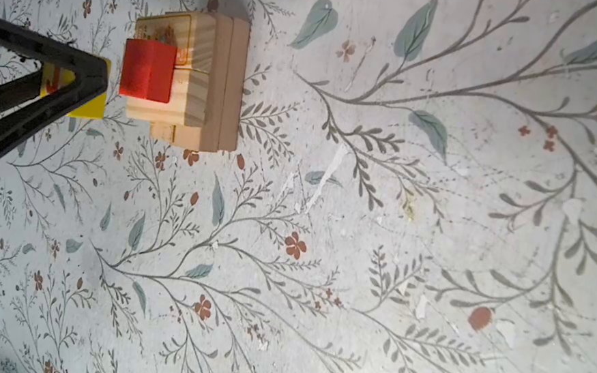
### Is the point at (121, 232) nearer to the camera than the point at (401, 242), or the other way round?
the point at (401, 242)

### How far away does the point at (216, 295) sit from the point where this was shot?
297mm

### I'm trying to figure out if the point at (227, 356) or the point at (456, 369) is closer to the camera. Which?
the point at (456, 369)

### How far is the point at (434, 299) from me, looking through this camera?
205mm

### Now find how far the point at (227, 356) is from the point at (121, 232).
138mm

